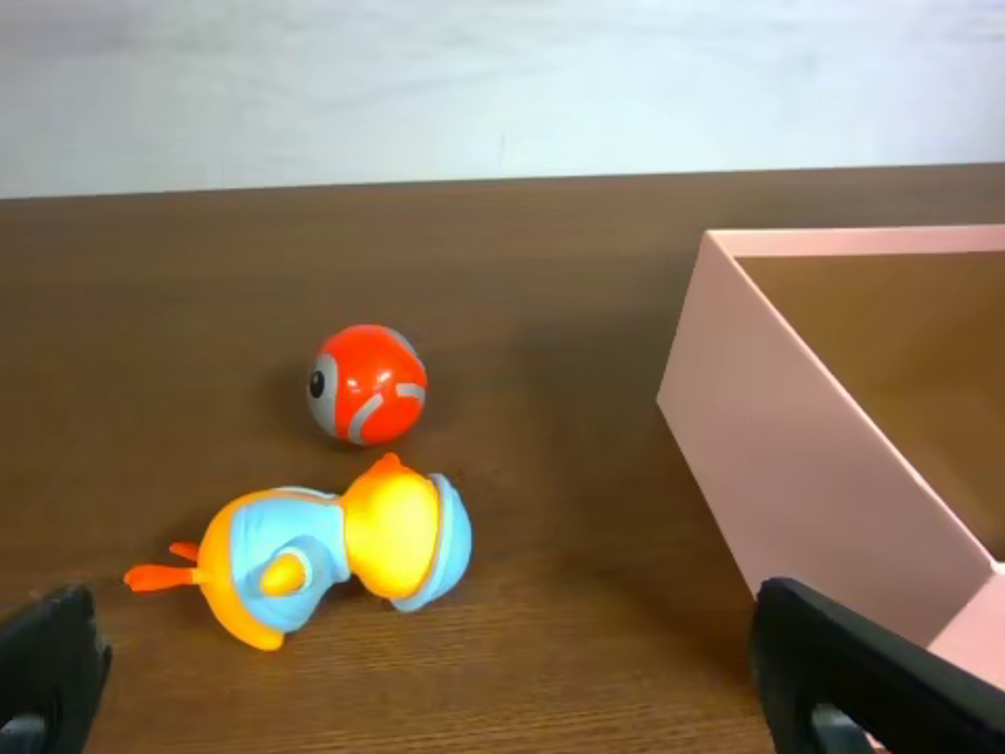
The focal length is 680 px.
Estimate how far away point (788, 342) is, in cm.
25.0
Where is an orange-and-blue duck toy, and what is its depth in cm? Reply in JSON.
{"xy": [329, 553], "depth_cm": 24.2}
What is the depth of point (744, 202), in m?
0.583
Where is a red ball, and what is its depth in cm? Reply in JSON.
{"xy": [371, 382], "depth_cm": 31.0}
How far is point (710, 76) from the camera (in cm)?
59.1
